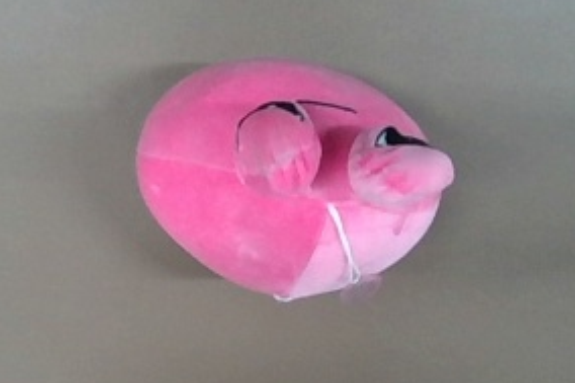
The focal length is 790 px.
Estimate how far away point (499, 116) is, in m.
0.576
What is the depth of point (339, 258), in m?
0.455
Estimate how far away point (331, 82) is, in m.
0.465
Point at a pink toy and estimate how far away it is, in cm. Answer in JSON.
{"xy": [284, 171], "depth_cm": 38.6}
